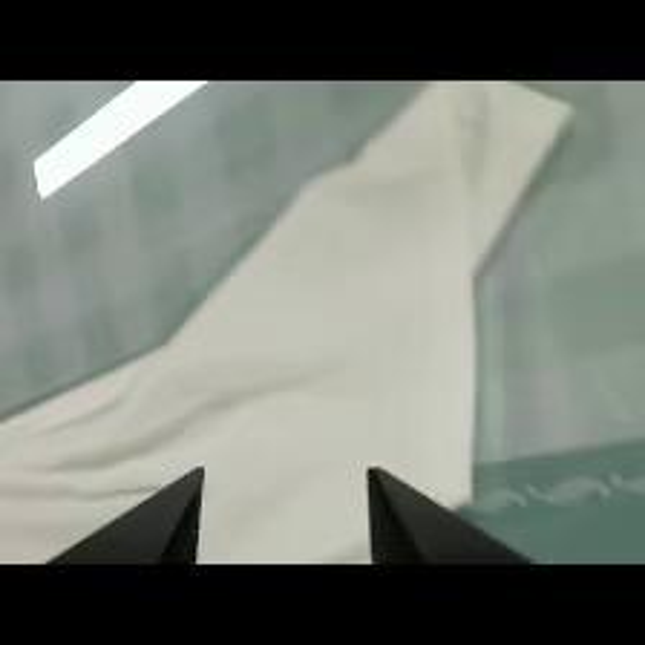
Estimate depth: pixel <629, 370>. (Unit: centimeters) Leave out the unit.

27.6

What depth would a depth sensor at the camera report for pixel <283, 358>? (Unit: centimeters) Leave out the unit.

37.9

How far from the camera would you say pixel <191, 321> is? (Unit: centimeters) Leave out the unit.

42.0

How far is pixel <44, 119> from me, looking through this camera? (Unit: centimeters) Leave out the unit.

48.8

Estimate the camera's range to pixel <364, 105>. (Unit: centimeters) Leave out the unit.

33.5

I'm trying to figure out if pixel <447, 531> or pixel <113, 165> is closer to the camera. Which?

pixel <447, 531>

